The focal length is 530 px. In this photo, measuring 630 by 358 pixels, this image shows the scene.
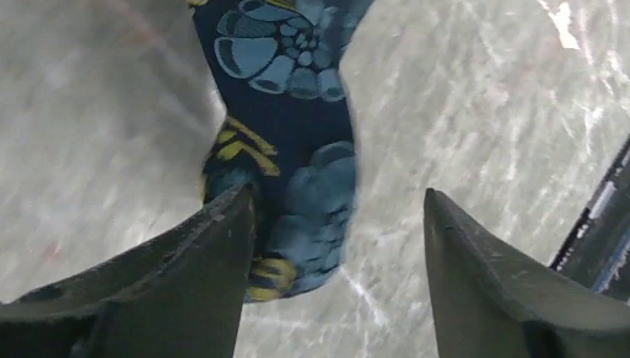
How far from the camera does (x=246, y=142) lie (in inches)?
6.48

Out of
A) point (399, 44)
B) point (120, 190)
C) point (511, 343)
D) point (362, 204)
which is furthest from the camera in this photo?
point (362, 204)

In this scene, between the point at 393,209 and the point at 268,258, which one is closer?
the point at 268,258

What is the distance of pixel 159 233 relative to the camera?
0.222 metres

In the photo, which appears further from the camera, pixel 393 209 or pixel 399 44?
pixel 393 209

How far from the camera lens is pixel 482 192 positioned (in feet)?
1.007

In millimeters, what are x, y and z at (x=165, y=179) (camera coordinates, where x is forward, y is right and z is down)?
(214, -58, 0)

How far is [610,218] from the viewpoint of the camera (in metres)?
0.385

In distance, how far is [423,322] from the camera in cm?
32.4

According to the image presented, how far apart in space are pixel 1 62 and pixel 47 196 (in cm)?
4.9

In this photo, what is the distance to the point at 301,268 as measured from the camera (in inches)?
6.61

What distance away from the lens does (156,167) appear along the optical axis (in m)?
0.211

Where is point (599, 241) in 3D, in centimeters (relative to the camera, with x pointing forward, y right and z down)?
(38.8, 21.6, 4.8)

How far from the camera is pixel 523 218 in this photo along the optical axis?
1.099ft

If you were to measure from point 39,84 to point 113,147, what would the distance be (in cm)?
3.3

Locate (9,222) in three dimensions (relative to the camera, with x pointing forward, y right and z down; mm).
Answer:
(195, -106, 14)

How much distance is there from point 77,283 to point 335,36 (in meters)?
0.158

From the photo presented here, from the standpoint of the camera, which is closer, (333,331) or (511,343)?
(511,343)

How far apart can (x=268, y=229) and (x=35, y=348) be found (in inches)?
4.24

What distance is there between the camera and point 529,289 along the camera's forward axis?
79 mm

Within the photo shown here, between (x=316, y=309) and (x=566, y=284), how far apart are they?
0.674 feet

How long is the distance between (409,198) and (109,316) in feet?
0.739

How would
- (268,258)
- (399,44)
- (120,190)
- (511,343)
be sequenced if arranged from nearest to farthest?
(511,343)
(268,258)
(120,190)
(399,44)
